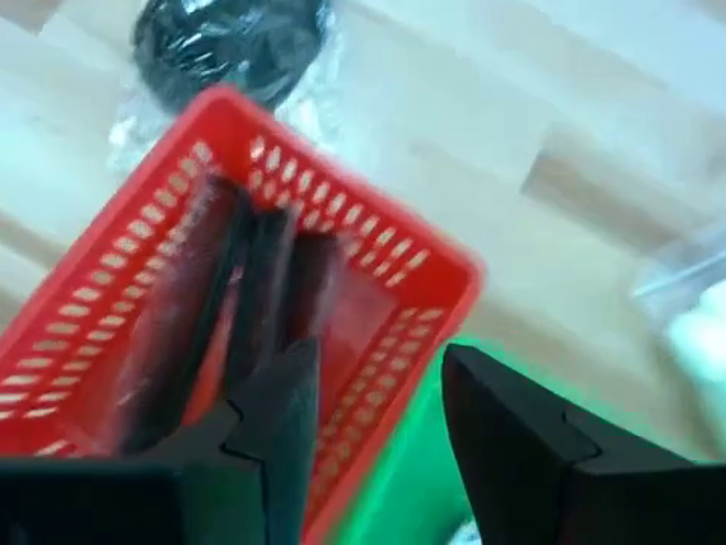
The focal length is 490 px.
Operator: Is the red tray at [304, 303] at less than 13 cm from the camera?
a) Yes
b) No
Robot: b)
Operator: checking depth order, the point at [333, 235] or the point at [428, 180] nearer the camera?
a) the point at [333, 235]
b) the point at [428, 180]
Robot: a)
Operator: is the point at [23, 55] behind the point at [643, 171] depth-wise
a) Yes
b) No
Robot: b)
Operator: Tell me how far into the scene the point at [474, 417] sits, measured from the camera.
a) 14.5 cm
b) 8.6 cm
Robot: b)
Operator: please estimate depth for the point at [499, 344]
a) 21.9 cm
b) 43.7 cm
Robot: a)
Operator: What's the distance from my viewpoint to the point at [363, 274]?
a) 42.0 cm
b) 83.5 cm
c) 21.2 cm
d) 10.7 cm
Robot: c)
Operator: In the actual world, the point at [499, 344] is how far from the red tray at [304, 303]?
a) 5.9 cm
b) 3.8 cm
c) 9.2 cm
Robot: c)
